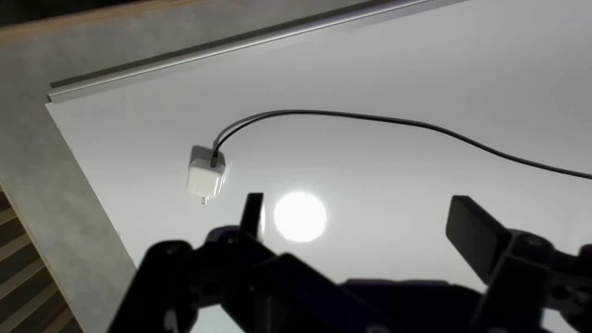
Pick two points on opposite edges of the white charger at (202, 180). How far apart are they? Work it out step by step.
Actual span ≈ 4.6 cm
Endpoints: (188, 178), (221, 184)
Span in pixels = √((221 − 188)² + (184 − 178)²) = 34 px
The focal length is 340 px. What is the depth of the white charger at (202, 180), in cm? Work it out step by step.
Depth = focal length × actual span / span in pixels = 340 × 4.6 / 34 = 46.0 cm
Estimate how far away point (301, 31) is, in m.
0.405
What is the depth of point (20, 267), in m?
0.574
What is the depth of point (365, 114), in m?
0.448
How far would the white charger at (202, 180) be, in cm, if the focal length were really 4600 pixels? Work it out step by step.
Depth = focal length × actual span / span in pixels = 4600 × 4.6 / 34 = 622.4 cm
